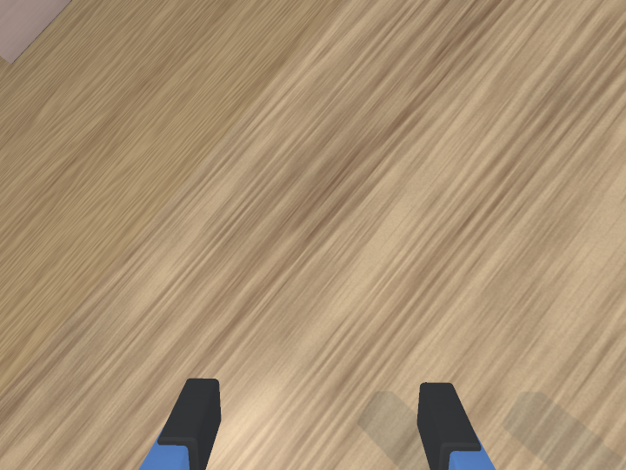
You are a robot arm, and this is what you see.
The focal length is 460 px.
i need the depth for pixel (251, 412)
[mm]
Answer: 162 millimetres
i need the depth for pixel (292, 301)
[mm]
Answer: 173 millimetres
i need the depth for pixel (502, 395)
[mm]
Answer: 138 millimetres
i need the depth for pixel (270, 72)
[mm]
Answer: 1177 millimetres
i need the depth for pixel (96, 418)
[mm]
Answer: 182 millimetres
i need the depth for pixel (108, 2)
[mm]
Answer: 1558 millimetres
